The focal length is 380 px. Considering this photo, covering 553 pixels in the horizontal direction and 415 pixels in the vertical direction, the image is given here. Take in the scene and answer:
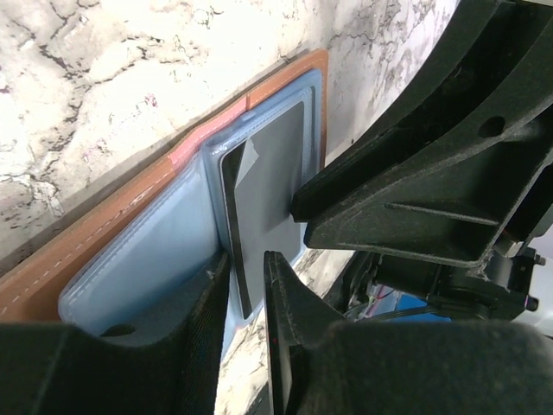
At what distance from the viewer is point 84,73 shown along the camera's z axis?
8.2 cm

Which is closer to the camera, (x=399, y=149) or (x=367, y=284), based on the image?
(x=399, y=149)

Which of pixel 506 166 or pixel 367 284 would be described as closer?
pixel 506 166

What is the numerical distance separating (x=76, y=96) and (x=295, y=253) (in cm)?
13.8

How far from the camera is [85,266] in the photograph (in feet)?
0.293

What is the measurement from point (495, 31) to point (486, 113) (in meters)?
0.045

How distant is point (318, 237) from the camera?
156mm

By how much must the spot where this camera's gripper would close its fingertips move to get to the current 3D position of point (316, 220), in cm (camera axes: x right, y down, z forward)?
(2.8, -1.5, 0.6)

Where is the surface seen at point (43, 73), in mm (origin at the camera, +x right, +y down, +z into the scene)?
(-47, -27, 74)

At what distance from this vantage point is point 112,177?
0.096 meters

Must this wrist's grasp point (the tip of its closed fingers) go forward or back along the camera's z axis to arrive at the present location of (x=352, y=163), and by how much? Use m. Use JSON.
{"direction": "forward", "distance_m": 0.020}

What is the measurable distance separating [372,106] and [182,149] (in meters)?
0.214

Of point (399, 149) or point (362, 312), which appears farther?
point (362, 312)

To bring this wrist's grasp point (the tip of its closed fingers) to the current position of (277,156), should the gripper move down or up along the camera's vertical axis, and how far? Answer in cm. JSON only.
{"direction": "up", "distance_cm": 4.1}

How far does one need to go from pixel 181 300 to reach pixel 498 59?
0.534ft

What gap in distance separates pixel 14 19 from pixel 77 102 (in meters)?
0.019

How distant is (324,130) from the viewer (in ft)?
0.696

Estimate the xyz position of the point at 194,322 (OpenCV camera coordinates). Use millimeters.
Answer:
(-18, 25, 80)

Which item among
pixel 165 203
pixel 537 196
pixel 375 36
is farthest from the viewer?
pixel 375 36

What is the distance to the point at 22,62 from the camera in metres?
0.070

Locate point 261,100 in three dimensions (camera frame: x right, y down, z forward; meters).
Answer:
(-0.006, -0.040, 0.142)

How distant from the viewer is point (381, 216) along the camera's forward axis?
0.158 metres

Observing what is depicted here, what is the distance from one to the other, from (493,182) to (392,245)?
4.8 cm

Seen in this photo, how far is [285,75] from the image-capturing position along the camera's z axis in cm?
15.0

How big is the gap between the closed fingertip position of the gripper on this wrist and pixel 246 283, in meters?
0.014

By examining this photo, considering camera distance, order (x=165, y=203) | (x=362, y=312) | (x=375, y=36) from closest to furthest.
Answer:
(x=165, y=203)
(x=375, y=36)
(x=362, y=312)

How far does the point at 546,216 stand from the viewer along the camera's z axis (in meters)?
0.162
